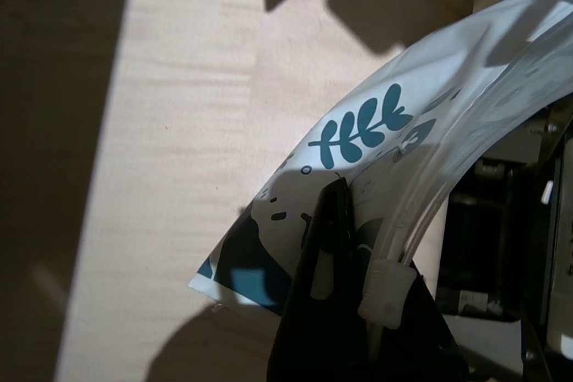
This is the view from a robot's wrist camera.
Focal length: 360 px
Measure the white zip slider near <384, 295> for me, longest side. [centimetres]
around 1.4 centimetres
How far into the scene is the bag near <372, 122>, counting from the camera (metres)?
around 0.138 metres
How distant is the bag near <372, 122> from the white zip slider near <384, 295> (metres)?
around 0.082 metres
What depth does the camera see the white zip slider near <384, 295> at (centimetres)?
around 7.4 centimetres
